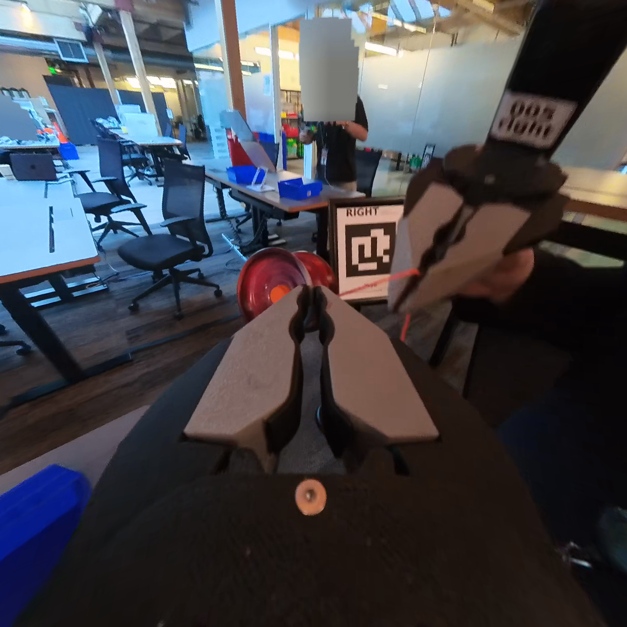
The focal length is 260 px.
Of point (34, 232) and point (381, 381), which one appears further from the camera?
point (34, 232)

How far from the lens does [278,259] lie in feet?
0.494

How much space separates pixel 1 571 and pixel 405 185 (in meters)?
4.497

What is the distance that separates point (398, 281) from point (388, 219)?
68.3 centimetres

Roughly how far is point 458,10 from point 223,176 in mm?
3519

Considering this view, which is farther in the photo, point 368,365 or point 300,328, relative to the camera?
point 300,328

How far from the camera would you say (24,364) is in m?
1.629

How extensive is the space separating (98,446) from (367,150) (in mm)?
3357

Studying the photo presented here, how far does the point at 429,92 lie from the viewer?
2866 millimetres

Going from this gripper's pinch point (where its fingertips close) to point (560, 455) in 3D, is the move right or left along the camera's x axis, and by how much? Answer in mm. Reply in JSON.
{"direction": "right", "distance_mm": 219}

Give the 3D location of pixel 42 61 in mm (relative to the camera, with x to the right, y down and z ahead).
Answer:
(-4925, -4587, 4783)

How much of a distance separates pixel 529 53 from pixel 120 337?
226.9cm

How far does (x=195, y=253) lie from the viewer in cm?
196.1

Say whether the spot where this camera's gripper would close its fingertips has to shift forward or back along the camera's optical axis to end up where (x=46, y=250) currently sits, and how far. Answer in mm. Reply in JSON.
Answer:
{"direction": "forward", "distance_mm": 1121}

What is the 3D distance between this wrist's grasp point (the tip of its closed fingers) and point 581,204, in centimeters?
94.9

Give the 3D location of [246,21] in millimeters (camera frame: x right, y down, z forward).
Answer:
(-1153, -5014, 4520)

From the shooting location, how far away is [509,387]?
670mm

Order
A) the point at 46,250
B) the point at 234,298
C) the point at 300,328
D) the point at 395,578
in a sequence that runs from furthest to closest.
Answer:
the point at 234,298 > the point at 46,250 > the point at 300,328 > the point at 395,578

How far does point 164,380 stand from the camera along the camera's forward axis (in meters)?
1.566

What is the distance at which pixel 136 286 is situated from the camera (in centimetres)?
237.1

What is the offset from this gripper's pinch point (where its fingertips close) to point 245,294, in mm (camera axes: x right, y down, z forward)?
(-41, 4, 5)

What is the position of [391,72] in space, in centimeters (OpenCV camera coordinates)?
(90.8, -282.3, 307.9)

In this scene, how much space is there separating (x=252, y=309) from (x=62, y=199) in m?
2.731

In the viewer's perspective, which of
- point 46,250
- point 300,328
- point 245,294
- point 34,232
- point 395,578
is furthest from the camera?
point 34,232

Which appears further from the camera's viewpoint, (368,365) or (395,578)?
(368,365)

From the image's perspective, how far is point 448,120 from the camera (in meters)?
2.827

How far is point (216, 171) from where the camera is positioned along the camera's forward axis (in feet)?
9.185
